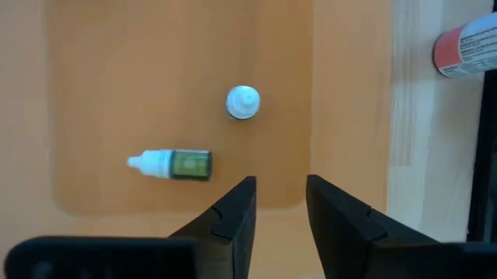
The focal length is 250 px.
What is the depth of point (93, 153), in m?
0.152
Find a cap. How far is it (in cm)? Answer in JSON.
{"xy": [244, 99], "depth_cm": 12.6}
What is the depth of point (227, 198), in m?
0.080
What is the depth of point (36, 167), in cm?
14.7
